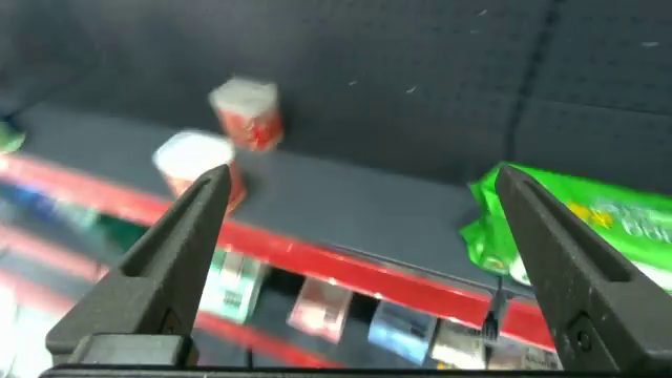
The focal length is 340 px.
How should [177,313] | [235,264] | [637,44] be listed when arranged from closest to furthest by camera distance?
[177,313]
[637,44]
[235,264]

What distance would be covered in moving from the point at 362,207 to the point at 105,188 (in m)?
0.38

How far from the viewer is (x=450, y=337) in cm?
63.9

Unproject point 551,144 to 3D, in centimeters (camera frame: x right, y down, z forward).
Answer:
(29.1, -5.8, 46.3)

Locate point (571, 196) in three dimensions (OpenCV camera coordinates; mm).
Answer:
(183, 8, 267)

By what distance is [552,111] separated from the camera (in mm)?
445

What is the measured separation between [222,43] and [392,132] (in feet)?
1.18

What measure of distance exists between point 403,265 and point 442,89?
0.28 m

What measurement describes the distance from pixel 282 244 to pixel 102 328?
1.047 ft

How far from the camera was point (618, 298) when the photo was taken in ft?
0.24

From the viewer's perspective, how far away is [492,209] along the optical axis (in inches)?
10.90

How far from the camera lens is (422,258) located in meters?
0.34

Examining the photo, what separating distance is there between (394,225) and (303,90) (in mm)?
325

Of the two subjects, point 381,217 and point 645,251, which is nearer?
point 645,251

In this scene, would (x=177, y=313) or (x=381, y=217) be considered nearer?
(x=177, y=313)

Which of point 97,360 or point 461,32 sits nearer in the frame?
point 97,360

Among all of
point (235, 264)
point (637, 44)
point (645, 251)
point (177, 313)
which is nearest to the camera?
point (177, 313)

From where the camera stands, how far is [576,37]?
0.38 meters

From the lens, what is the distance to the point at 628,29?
362 millimetres

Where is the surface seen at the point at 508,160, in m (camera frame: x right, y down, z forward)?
(0.225, -0.035, 0.448)

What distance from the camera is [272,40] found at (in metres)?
0.57

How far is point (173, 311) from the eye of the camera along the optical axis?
0.270 feet

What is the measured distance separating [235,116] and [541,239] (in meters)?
0.42
